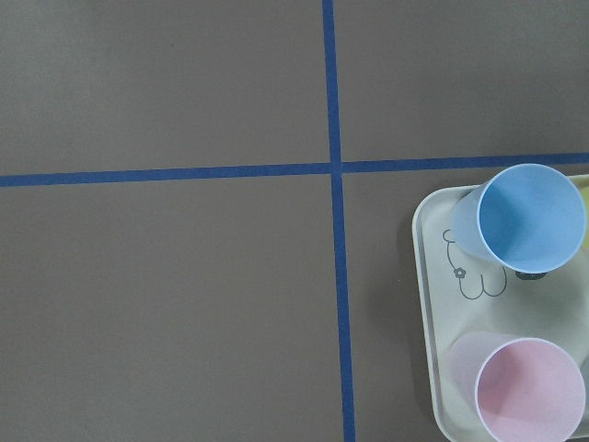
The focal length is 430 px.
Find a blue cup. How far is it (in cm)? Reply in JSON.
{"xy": [529, 220], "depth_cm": 34.5}
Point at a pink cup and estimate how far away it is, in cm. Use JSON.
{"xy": [529, 388], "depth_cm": 33.7}
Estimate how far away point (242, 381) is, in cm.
36.8
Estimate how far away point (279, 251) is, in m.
0.376
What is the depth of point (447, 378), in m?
0.364
